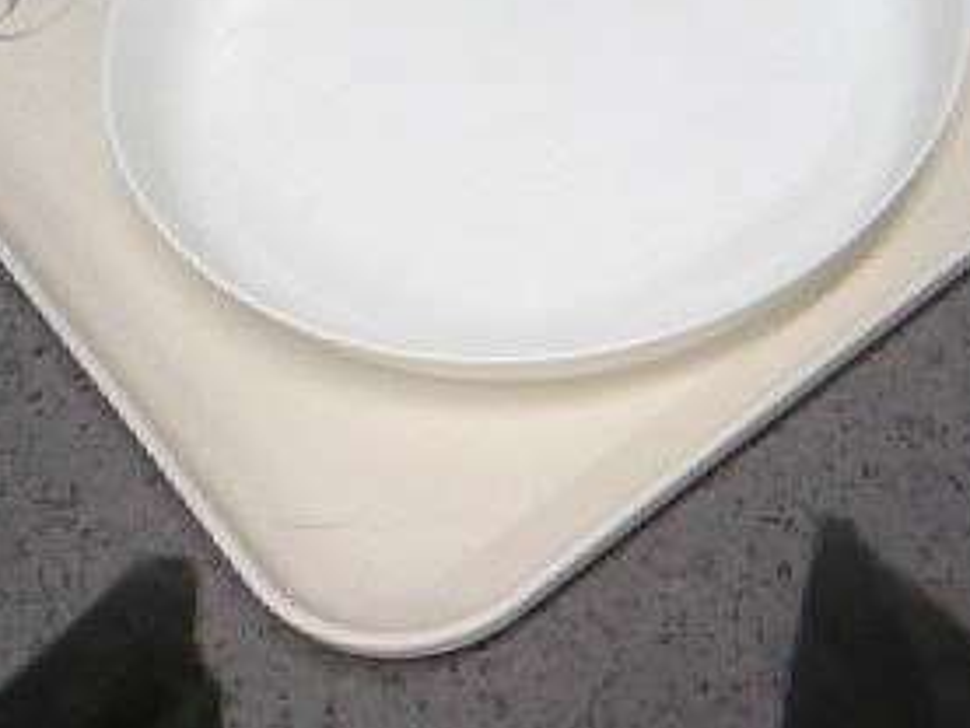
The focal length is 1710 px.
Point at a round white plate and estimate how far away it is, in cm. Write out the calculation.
Pixel: (530, 50)
Endpoints: (110, 52), (964, 52)
Apparent span = 964 - 110 = 854 px
Physical span ≈ 18.0 cm
Depth = focal length * physical span / apparent span = 1710 * 18.0 / 854 = 36.0 cm
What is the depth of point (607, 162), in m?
0.356
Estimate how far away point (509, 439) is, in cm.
32.2
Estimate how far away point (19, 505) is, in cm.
32.8
